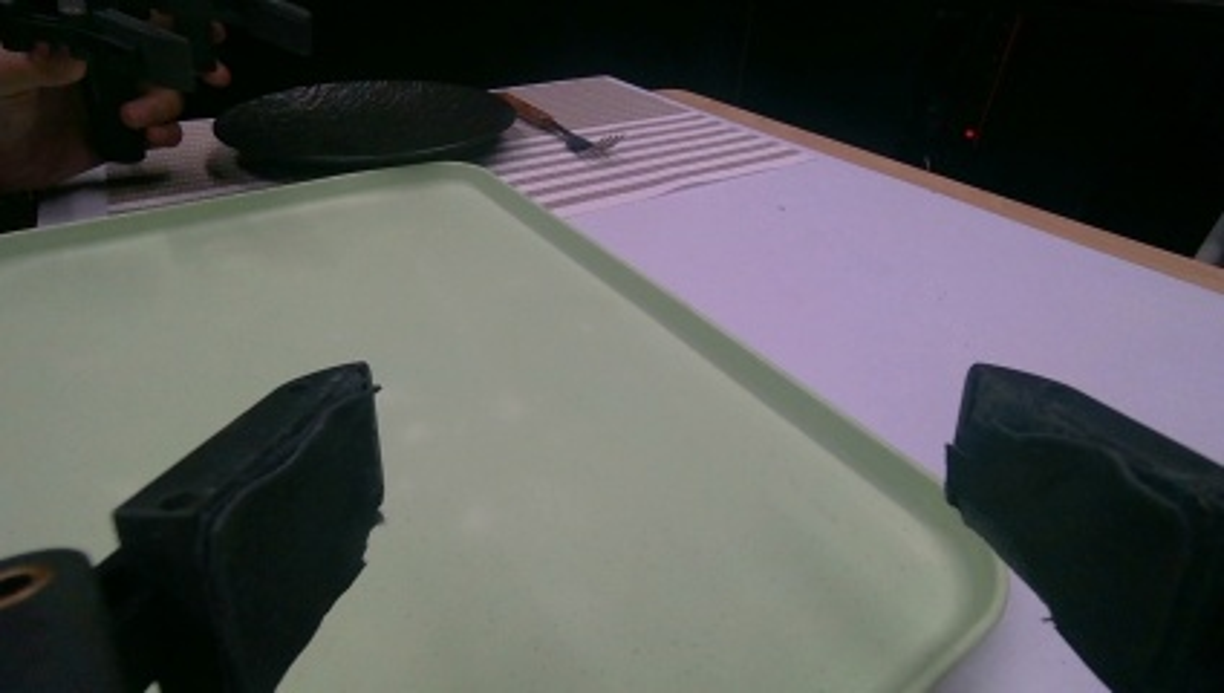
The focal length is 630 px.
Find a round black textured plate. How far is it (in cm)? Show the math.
Pixel: (339, 122)
Edges: (215, 124), (512, 124)
Span in the image = 512 - 215 = 297 px
Physical span ≈ 20.8 cm
Distance = focal length × physical span / span in the image = 630 × 20.8 / 297 = 44.1 cm
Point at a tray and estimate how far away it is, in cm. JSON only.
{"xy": [656, 532], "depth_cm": 18.2}
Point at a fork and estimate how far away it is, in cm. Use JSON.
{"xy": [532, 114], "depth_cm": 53.1}
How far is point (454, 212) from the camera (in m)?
0.36
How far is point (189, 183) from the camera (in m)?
0.40
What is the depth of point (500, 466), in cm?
20.1
